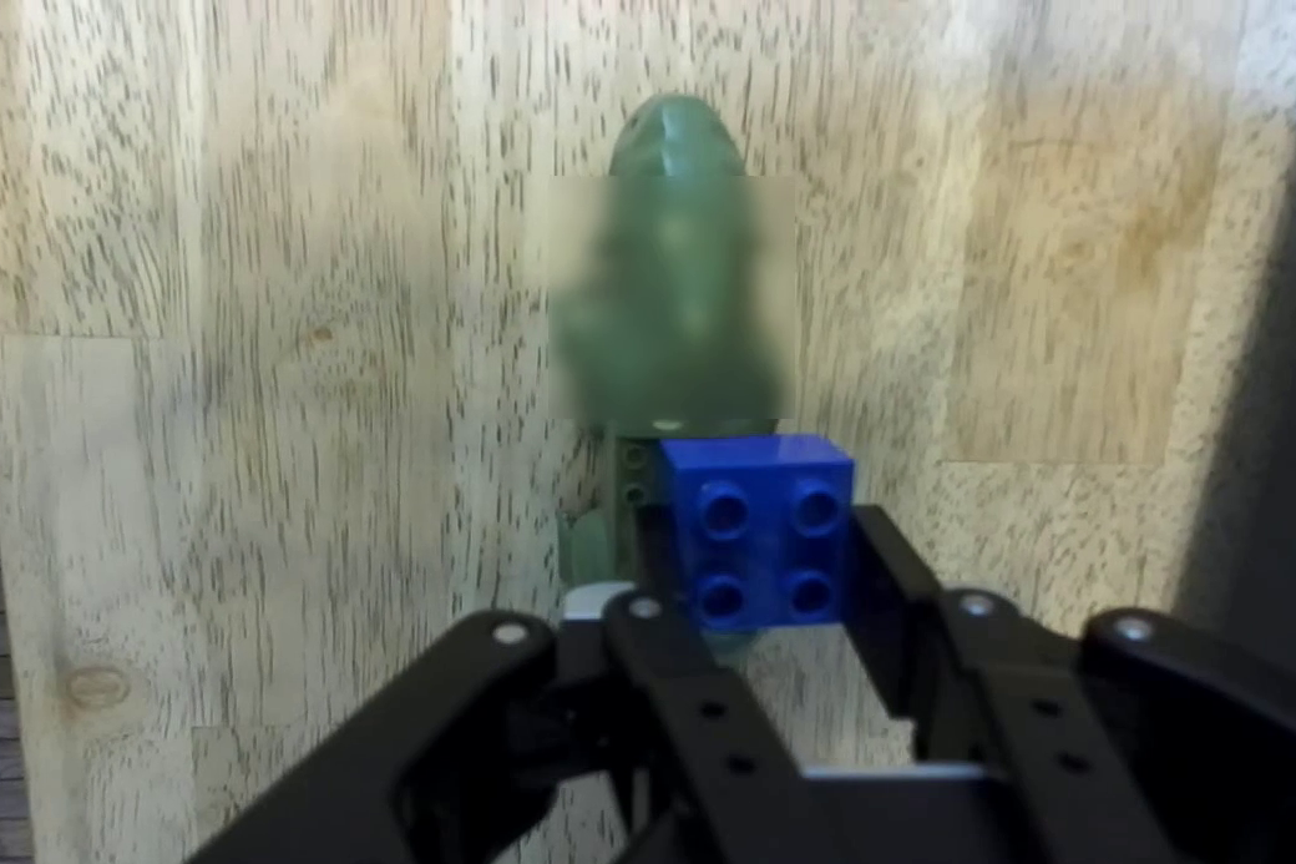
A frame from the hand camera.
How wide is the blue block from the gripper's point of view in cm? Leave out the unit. 3.1
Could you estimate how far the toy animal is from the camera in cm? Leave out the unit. 16.9
